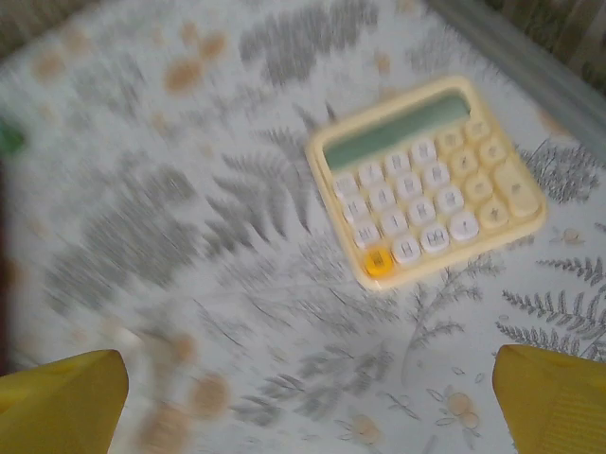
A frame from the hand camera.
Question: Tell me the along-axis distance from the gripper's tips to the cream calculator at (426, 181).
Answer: 156 millimeters.

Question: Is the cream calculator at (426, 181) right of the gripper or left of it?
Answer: My answer: right.

